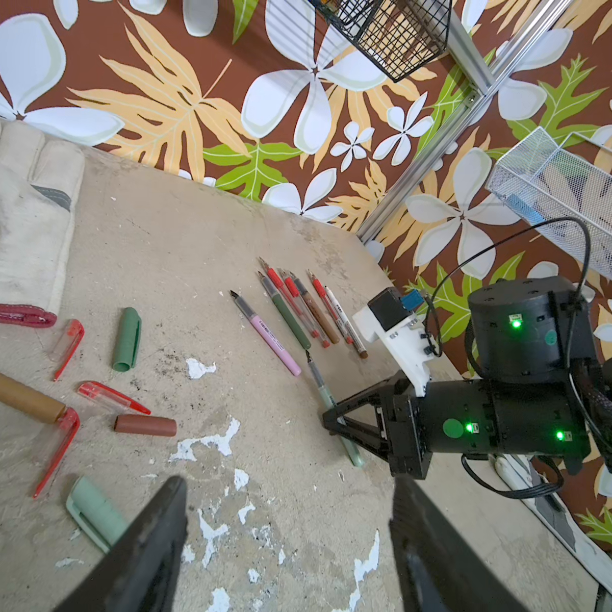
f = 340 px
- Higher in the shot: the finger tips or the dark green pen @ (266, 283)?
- the dark green pen @ (266, 283)
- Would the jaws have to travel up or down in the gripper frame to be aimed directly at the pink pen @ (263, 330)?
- down
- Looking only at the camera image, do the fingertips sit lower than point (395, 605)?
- no
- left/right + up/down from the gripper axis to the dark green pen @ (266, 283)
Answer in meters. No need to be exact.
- 0.03 meters left and 0.10 meters down
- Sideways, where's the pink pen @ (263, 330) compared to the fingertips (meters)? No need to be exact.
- 0.03 meters left
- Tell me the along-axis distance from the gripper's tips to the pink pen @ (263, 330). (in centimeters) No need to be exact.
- roughly 28 centimeters
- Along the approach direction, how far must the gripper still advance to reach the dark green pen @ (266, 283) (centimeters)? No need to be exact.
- roughly 37 centimeters
